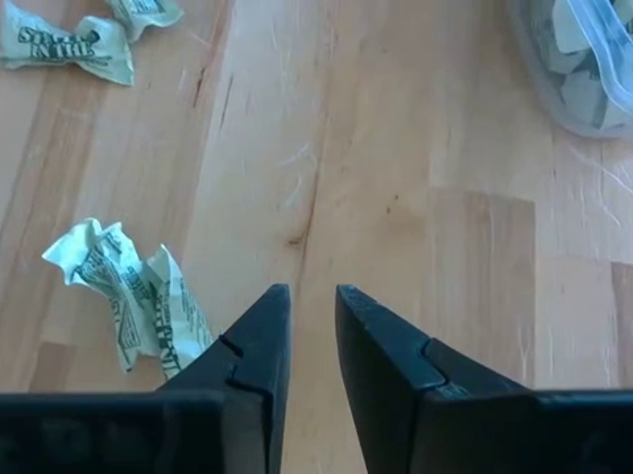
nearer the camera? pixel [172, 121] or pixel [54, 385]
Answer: pixel [54, 385]
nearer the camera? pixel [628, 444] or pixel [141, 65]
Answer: pixel [628, 444]
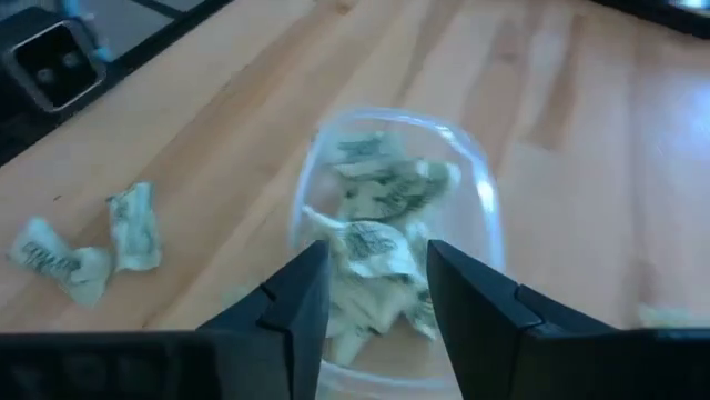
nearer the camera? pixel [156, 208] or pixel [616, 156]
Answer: pixel [156, 208]
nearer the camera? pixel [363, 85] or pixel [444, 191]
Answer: pixel [444, 191]
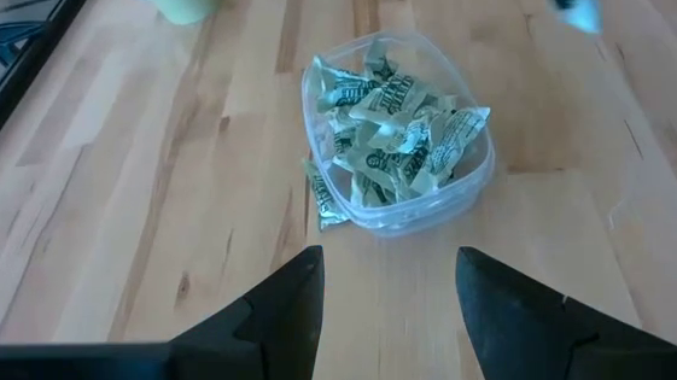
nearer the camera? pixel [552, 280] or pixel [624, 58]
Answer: pixel [552, 280]
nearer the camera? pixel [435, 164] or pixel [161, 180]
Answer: pixel [435, 164]
